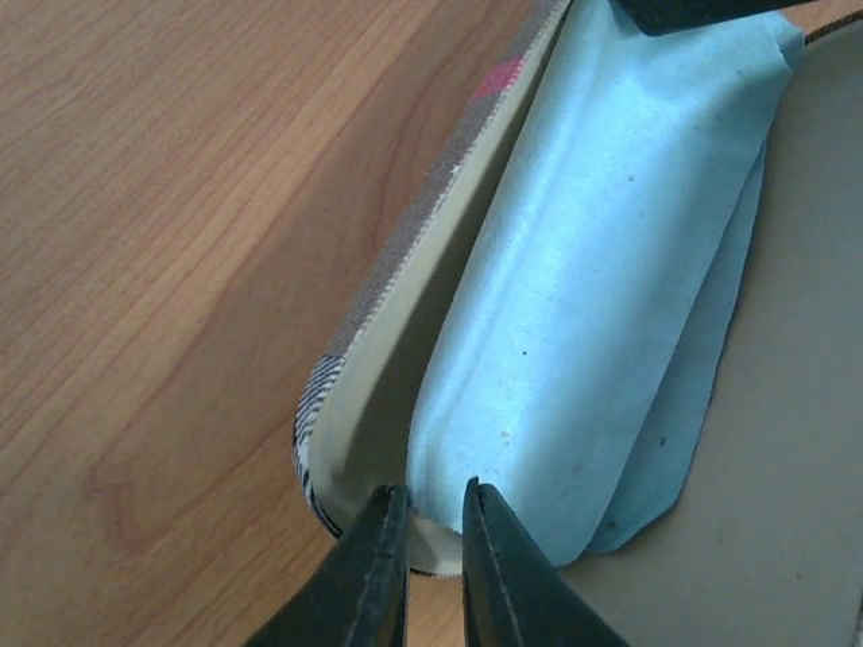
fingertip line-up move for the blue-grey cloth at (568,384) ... right by 3.0 centimetres, up by 1.0 centimetres
